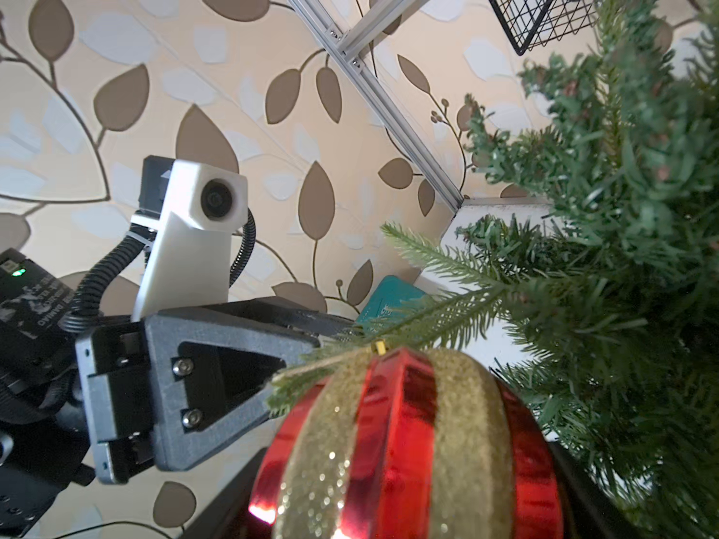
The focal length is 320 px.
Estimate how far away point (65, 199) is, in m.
0.493
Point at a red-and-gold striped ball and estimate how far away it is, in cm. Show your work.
Location: (407, 459)
Edge pixels: (263, 462), (551, 462)
Span in the image = 551 - 263 = 288 px
Actual span ~ 6.2 cm
Depth = focal length * actual span / span in the image = 320 * 6.2 / 288 = 6.9 cm
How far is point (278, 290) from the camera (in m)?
0.692
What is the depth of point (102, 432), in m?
0.147
